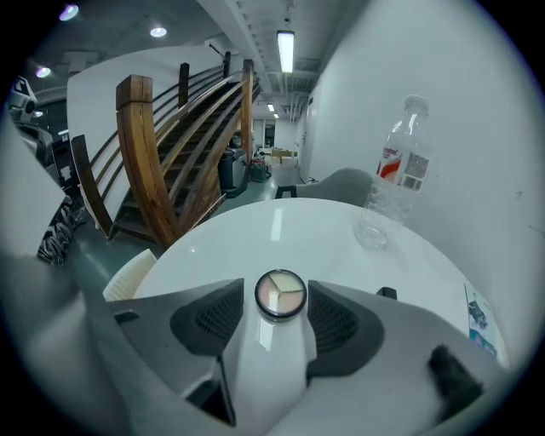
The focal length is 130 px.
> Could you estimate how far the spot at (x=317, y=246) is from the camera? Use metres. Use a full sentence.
Along the camera's viewing axis, the spot at (x=317, y=246) is 0.188 metres out.
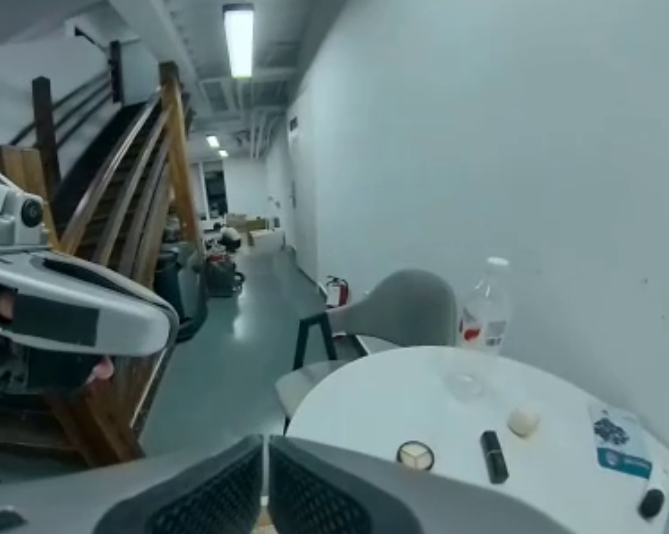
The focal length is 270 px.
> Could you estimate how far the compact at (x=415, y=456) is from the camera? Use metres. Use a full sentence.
Along the camera's viewing axis, the compact at (x=415, y=456) is 0.301 metres out.
